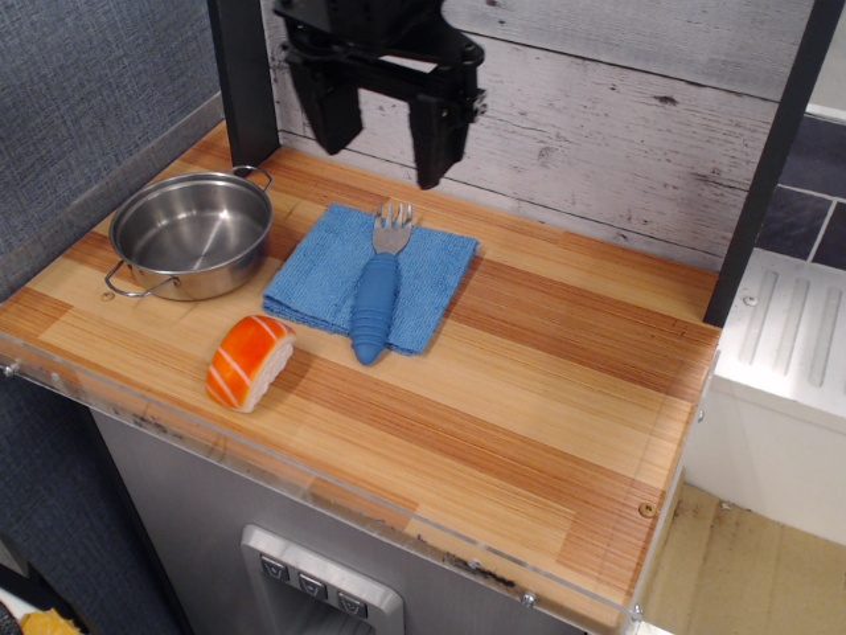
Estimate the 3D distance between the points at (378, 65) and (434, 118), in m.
0.041
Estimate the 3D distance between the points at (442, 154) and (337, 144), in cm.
6.8
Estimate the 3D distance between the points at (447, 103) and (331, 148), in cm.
7.9
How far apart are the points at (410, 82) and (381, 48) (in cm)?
2.0
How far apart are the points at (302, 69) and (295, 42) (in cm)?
1.4
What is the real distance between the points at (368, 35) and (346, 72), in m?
0.034
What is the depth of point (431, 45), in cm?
31.6
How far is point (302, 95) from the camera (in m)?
0.363
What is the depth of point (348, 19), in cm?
31.8
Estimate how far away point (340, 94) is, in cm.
37.3
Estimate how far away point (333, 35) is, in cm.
32.9
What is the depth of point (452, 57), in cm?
30.9
